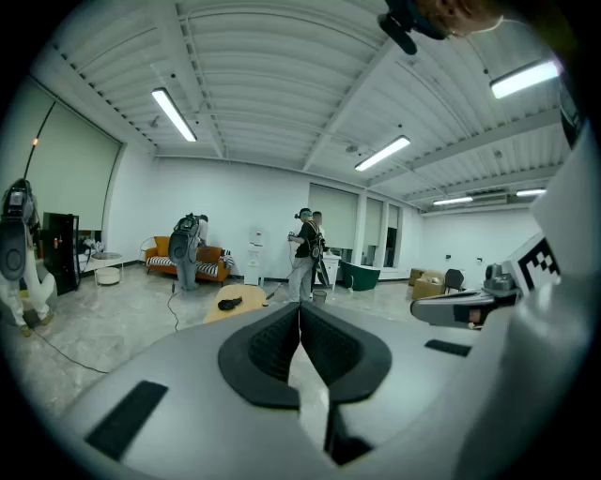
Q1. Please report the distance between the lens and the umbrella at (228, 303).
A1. 1.02 meters.

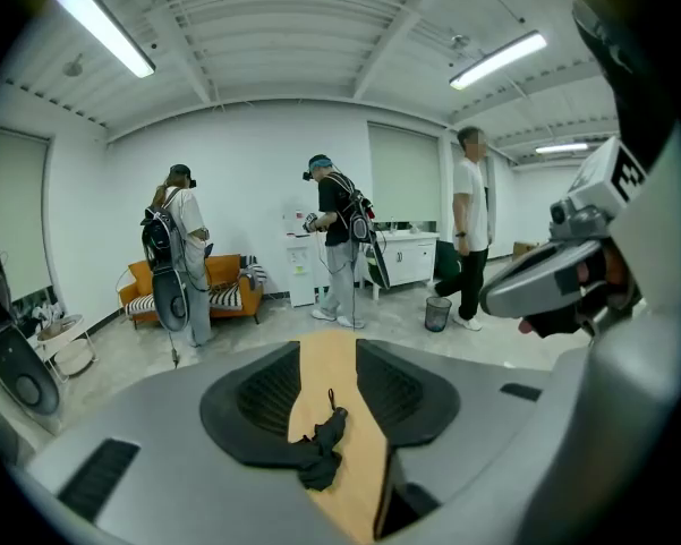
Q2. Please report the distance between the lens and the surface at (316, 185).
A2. 1.94 meters.

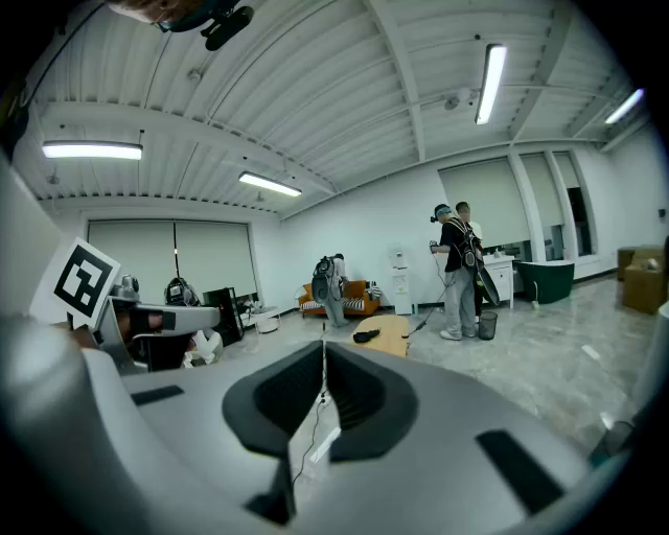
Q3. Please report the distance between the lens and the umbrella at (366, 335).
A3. 1.18 meters.

